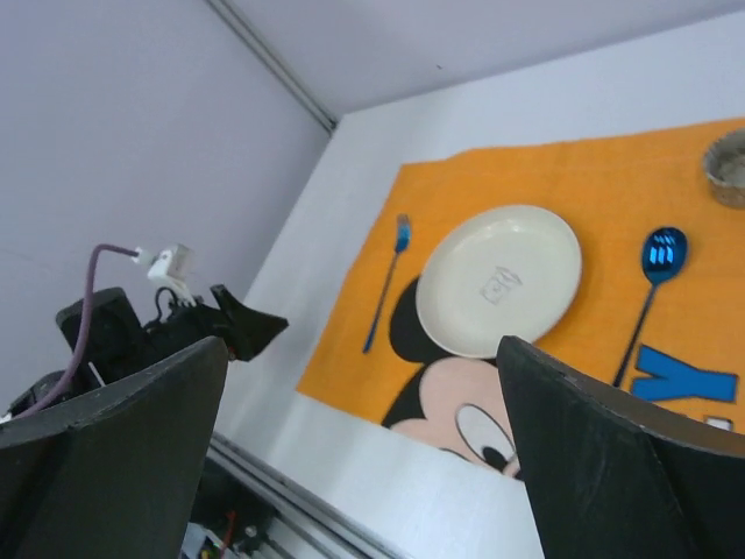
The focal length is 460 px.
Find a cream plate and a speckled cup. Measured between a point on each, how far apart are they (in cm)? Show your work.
Cream plate: pixel (501, 278), depth ≈ 54.3 cm
Speckled cup: pixel (725, 156), depth ≈ 43.5 cm
Offset in the image plane ≈ 22.2 cm
Depth offset = 54.3 - 43.5 = 10.8 cm
Total distance = √(offset in the image plane² + depth offset²) = √(22.2² + 10.8²) = 24.7 cm
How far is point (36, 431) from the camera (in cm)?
7.4
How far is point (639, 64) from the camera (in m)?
0.58
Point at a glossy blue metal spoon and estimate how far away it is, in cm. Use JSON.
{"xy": [666, 245], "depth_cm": 42.4}
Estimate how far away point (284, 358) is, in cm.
72.1
